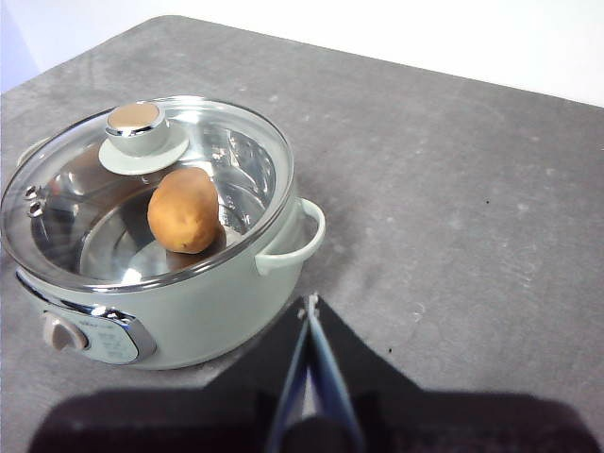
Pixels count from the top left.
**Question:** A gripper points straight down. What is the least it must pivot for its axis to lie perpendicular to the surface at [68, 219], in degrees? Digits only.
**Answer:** 89

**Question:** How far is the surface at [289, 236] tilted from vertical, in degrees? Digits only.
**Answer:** 14

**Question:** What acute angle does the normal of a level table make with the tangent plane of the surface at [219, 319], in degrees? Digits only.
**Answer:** 3

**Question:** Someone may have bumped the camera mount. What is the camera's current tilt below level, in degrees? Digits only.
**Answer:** 47

